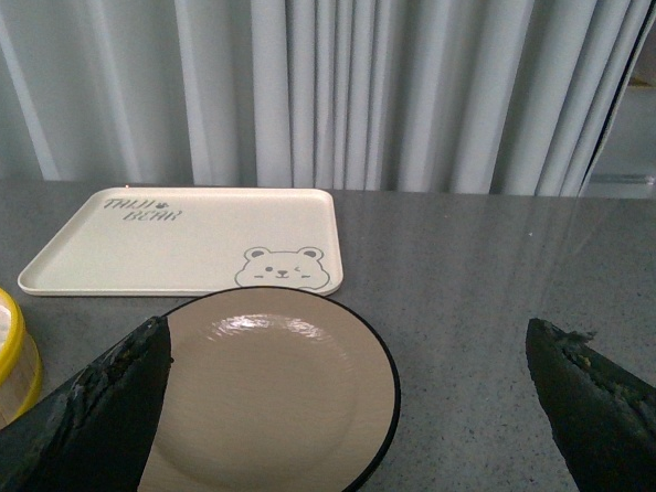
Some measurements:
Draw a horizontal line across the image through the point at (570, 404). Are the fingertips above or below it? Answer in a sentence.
The fingertips appear above the point at (570, 404) in the image.
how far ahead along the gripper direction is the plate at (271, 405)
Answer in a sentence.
In the gripper's forward direction, the gap from the tips to the plate at (271, 405) measures 0.160 metres.
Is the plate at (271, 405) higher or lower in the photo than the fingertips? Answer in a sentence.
The plate at (271, 405) is lower in the photo.
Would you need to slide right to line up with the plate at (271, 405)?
No.
